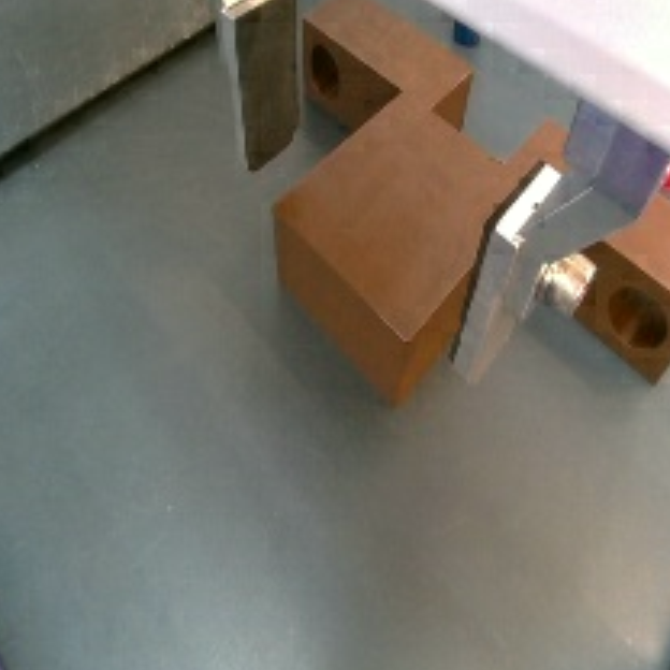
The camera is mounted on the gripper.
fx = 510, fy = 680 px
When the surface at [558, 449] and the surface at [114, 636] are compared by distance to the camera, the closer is the surface at [114, 636].
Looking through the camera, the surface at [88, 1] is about twenty-three centimetres away.
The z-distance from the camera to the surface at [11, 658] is thirteen centimetres.
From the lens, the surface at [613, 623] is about fourteen centimetres away.
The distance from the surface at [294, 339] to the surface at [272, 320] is one centimetre.
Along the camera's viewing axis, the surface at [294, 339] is eighteen centimetres out.
